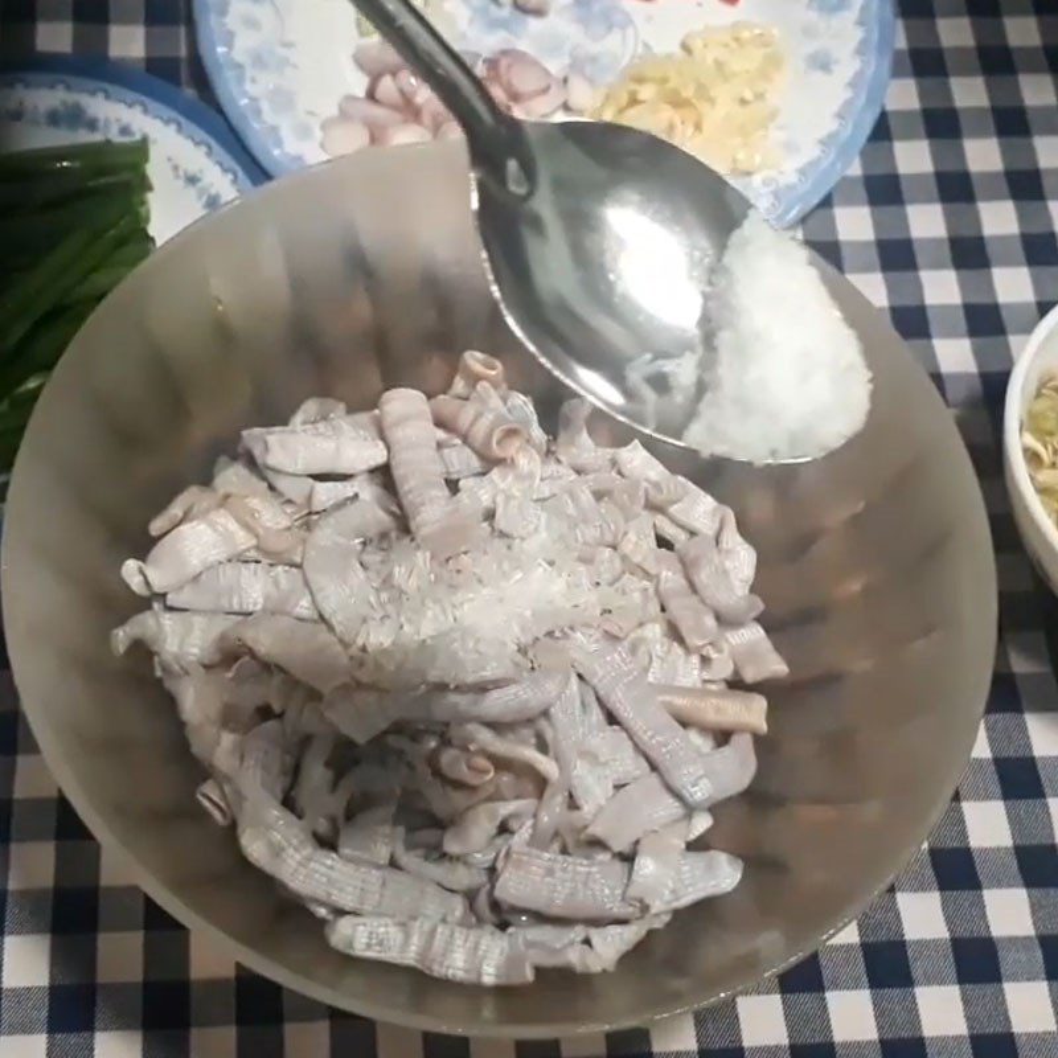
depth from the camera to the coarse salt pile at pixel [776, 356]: 31.2 cm
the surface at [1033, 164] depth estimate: 41.8 cm
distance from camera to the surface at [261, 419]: 35.3 cm
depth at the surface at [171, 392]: 33.4 cm
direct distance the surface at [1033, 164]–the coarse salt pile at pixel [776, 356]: 13.2 cm
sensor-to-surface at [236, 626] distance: 32.6 cm
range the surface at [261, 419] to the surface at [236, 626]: 4.3 cm
